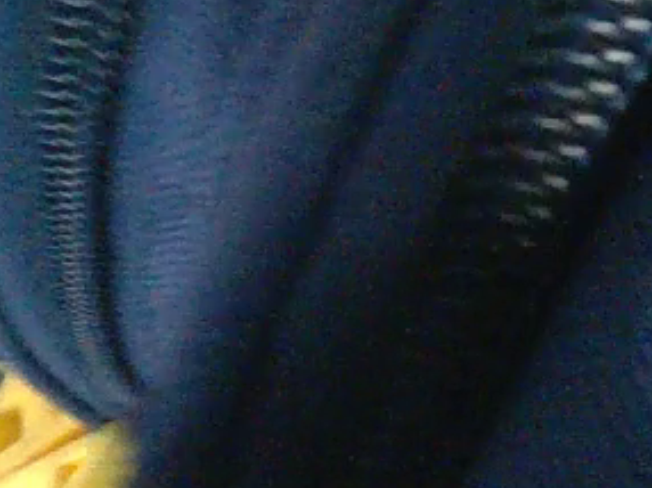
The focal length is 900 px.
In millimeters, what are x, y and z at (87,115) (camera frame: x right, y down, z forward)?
(-23, -12, 87)

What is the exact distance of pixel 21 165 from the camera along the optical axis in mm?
91

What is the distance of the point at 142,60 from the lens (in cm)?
8.2

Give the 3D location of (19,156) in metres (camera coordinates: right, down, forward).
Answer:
(-0.030, -0.009, 0.090)

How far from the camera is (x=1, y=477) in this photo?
0.507 feet

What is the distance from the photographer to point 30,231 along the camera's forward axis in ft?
0.32

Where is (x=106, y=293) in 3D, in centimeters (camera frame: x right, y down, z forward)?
(-2.5, 0.6, 10.2)

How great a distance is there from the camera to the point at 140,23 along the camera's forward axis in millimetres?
81

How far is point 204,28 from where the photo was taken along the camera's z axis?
0.08m

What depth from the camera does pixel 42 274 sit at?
0.331 feet

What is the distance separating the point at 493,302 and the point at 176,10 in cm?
3.8

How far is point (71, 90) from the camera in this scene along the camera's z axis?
0.09m

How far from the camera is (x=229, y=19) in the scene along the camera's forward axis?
0.07 meters
